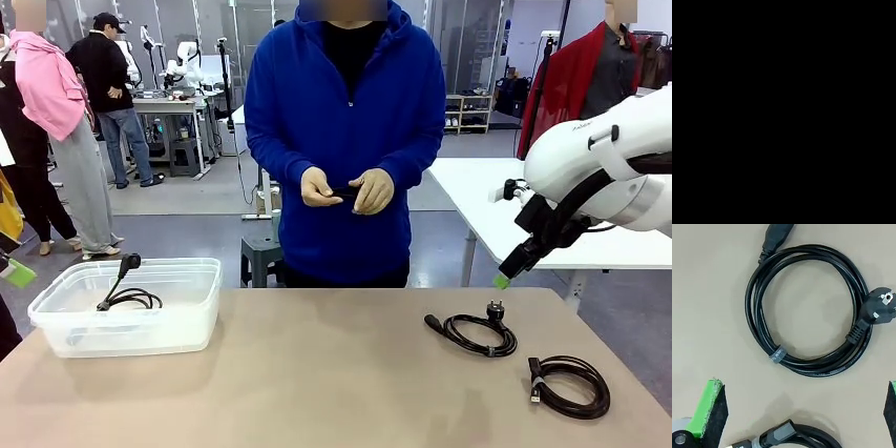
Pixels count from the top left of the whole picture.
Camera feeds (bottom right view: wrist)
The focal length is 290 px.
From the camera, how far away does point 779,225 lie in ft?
0.96

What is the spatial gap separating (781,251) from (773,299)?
0.06m

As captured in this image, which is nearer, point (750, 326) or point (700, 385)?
point (750, 326)

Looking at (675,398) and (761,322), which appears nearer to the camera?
(761,322)

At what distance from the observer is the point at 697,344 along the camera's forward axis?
0.32 m

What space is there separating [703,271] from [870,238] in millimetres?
196

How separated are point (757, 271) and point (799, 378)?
12.6cm

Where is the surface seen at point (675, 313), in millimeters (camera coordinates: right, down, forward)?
(-128, -26, 320)

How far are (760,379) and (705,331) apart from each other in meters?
0.08

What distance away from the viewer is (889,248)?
1.005ft

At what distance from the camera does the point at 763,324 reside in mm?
305

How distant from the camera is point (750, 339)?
31.9cm

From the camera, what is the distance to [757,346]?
0.32 m

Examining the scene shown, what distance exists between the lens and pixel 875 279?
0.31 m

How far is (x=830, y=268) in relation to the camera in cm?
31.1

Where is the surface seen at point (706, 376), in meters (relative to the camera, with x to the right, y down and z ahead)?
(-0.090, 0.048, 0.324)
